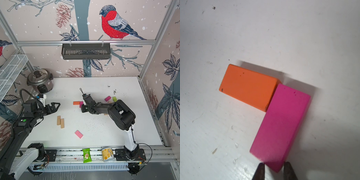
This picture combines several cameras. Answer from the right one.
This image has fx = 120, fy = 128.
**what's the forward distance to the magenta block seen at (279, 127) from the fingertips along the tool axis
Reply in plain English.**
Measured along the approach axis, the fingertips are short of the magenta block seen at (279, 127) by 1.1 centimeters.

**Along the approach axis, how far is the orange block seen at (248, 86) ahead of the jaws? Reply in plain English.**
The forward offset of the orange block seen at (248, 86) from the gripper's fingertips along the tool axis is 4.0 centimeters.

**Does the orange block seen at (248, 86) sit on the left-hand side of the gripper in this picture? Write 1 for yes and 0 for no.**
1

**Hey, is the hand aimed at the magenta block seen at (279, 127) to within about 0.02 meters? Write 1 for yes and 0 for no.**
0

